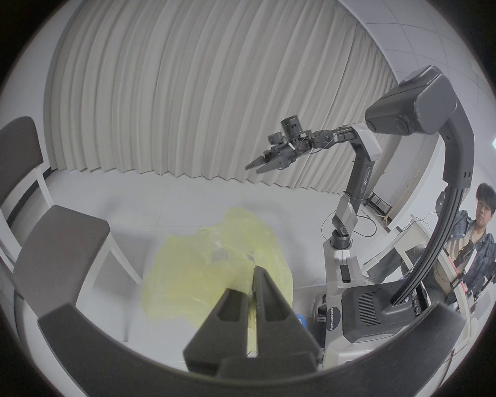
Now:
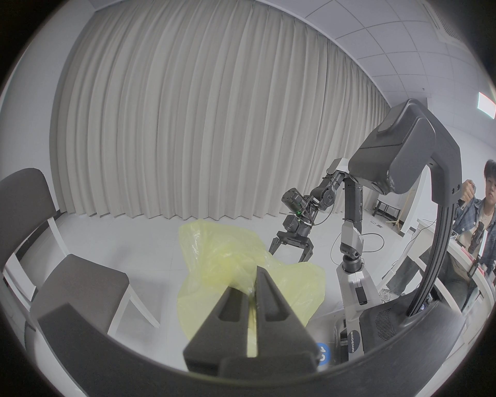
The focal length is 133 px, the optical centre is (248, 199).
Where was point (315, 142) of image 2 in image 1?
[323, 117]
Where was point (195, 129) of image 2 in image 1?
[198, 82]
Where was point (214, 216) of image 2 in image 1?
[207, 175]
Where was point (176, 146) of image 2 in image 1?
[175, 98]
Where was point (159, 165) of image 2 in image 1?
[155, 118]
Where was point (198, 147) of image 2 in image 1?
[199, 101]
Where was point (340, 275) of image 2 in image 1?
[326, 250]
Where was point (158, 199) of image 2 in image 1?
[150, 154]
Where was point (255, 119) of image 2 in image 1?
[264, 80]
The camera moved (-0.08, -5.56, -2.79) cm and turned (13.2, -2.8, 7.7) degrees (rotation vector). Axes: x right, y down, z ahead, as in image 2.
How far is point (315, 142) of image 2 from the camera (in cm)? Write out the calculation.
Same point in image 1: (323, 117)
Lens distortion: too large to triangulate
Depth by eye ≈ 139.5 cm
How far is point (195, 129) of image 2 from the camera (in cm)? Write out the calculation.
Same point in image 1: (198, 82)
Lens distortion: too large to triangulate
Depth by eye ≈ 116.7 cm
